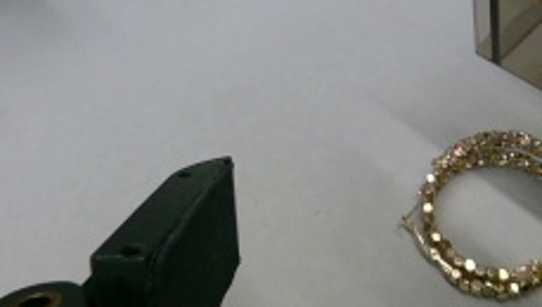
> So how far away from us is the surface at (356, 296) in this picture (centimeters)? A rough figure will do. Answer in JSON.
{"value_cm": 13}
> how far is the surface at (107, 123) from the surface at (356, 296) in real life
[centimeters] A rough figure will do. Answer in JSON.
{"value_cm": 12}
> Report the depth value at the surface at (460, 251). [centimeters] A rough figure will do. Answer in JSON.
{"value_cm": 13}
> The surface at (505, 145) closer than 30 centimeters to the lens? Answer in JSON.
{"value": true}
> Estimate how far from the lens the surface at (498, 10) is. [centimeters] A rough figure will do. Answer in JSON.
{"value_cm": 11}
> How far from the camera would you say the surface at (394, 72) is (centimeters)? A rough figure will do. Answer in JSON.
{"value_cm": 18}
